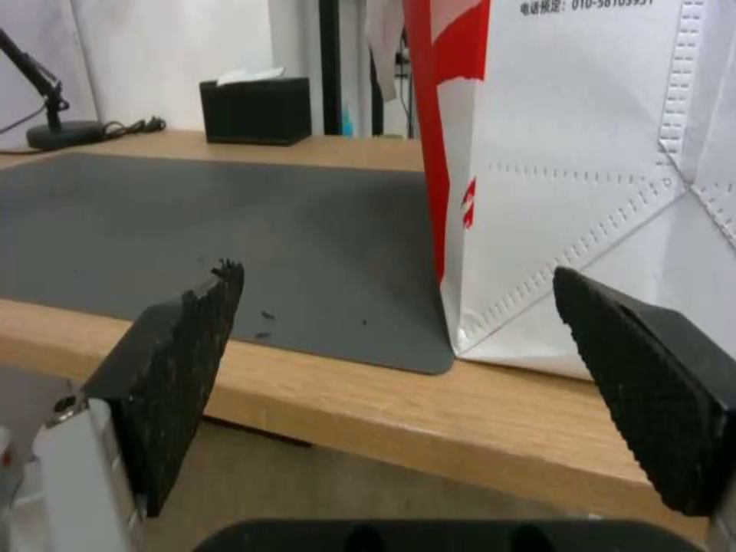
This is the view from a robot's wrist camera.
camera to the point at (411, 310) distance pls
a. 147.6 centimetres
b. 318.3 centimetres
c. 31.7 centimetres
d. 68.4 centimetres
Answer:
c
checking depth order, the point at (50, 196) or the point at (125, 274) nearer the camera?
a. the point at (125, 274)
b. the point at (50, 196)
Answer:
a
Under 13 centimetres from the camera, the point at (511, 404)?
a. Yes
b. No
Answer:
b
